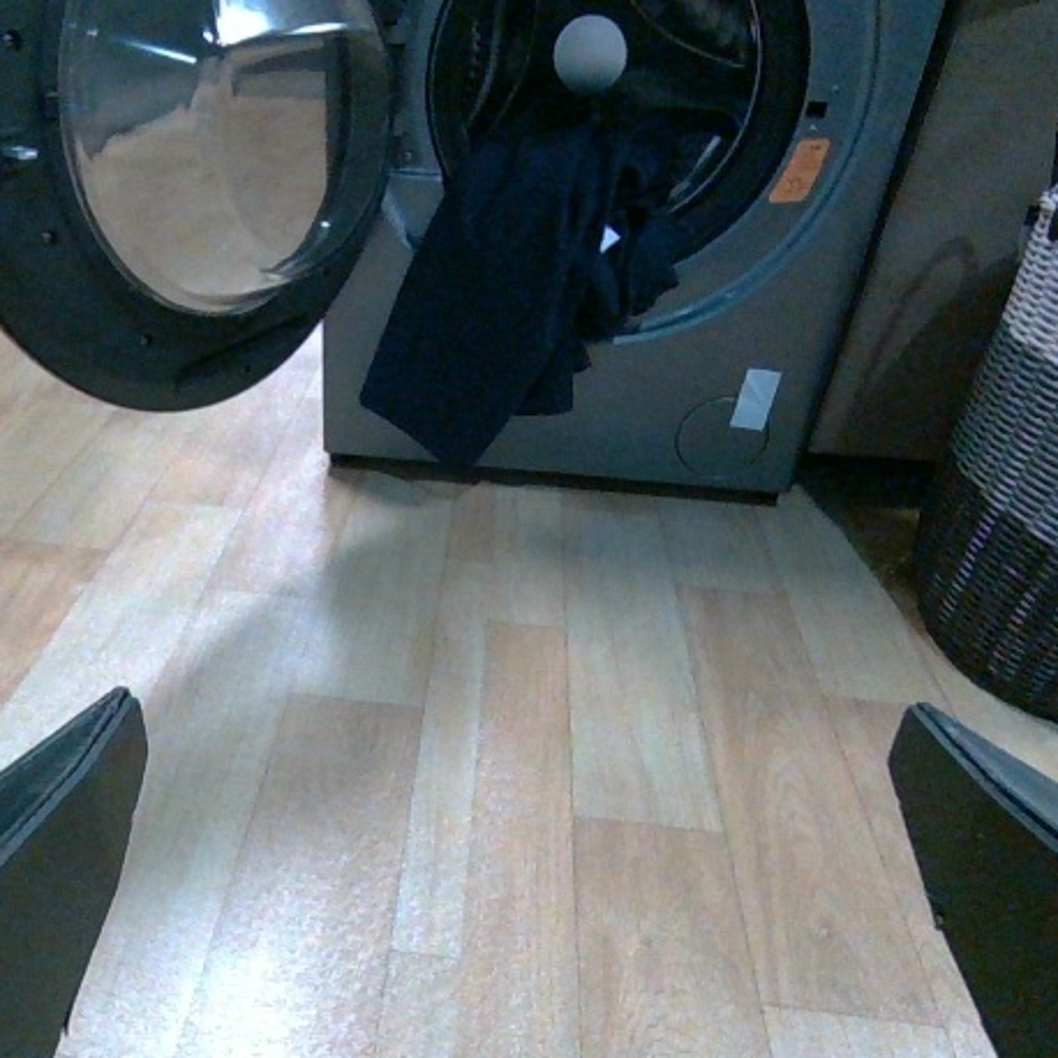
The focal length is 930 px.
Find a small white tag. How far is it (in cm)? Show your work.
Position in the image: (761, 384)
Endpoints: (747, 428), (766, 371)
Span in pixels = √((766 − 747)² + (428 − 371)²) = 60 px
Real span ≈ 7.4 cm
Depth = focal length × real span ÷ span in pixels = 930 × 7.4 ÷ 60 = 114.7 cm
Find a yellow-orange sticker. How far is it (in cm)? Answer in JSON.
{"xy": [807, 162], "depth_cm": 98.0}
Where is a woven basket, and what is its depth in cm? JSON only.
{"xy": [1038, 557], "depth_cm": 88.6}
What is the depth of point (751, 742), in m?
0.85
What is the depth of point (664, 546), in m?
1.14
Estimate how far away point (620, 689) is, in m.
0.91
